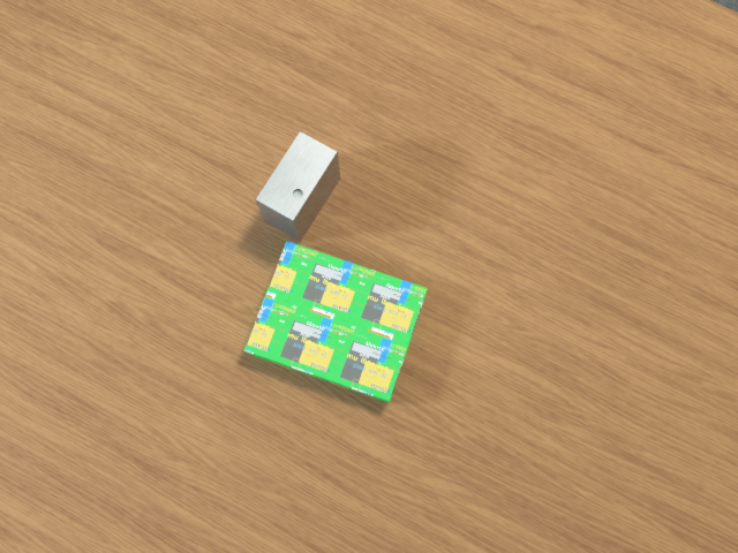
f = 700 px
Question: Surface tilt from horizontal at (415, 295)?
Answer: 0 deg

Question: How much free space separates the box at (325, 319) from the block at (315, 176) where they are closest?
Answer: 0.009 m

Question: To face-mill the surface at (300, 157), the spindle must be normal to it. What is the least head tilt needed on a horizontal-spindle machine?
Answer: 90 deg

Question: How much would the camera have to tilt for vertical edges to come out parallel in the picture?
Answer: 77 deg

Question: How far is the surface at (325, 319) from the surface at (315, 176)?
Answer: 0.130 m

